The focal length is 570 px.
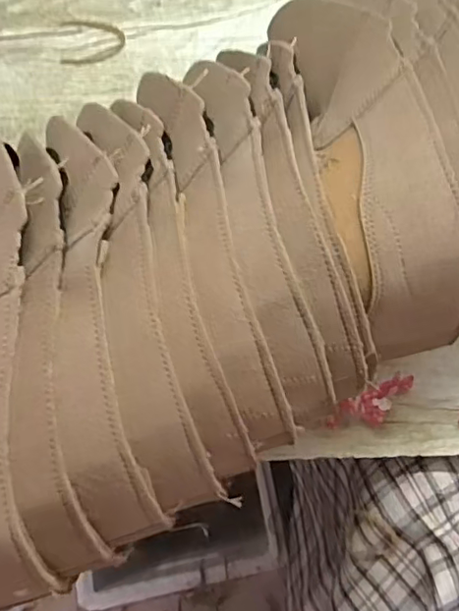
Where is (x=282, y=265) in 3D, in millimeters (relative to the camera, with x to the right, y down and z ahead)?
(24, -20, 251)

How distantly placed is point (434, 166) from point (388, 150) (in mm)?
24

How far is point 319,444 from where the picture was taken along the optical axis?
39.5cm

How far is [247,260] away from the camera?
0.829 feet

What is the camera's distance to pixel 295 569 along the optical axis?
595mm

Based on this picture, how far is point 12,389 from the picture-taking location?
9.54 inches

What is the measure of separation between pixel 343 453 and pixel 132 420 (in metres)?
0.196

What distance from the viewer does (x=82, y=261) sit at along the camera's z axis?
0.266m

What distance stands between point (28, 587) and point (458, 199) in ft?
0.860

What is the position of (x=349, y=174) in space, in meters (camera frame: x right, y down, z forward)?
(0.061, -0.068, 0.280)

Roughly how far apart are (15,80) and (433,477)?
0.439m

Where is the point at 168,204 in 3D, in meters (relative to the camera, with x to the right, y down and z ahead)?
(-0.029, -0.052, 0.278)

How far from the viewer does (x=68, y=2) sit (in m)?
0.467

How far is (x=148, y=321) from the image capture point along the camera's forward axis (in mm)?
248

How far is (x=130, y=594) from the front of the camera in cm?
73.3

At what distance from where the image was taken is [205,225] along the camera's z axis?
0.264 meters

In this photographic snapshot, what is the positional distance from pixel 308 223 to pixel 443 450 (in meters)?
0.220
